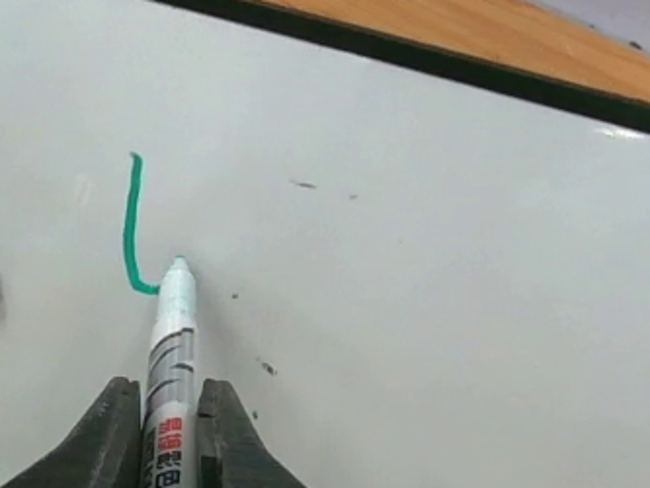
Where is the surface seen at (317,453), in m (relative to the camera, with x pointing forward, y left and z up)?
(0.214, 0.002, -0.054)

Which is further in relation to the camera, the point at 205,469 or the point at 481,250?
the point at 481,250

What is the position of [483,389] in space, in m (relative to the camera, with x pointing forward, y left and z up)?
(0.203, -0.036, -0.035)

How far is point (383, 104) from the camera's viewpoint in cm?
18.7

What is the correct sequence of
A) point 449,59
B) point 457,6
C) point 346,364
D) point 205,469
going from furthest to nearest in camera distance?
point 457,6
point 346,364
point 449,59
point 205,469

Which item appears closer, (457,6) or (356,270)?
(356,270)

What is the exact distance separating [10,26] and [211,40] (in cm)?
4.6

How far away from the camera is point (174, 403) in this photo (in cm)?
13.3

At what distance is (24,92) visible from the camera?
0.187 meters

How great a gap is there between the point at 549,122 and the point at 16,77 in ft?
0.383

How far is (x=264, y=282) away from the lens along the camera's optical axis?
0.201 meters

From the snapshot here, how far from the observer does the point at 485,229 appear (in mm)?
192

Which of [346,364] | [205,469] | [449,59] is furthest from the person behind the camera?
[346,364]

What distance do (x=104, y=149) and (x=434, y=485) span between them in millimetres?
116

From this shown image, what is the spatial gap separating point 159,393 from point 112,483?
0.143ft

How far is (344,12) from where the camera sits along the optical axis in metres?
0.493

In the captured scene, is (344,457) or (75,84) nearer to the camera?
(75,84)

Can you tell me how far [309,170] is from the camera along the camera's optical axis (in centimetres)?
19.3

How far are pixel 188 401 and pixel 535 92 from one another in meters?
0.099

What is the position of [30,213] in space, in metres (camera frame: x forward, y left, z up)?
(0.195, 0.071, 0.007)

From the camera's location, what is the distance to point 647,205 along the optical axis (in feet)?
0.604

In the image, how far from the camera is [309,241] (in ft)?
0.649
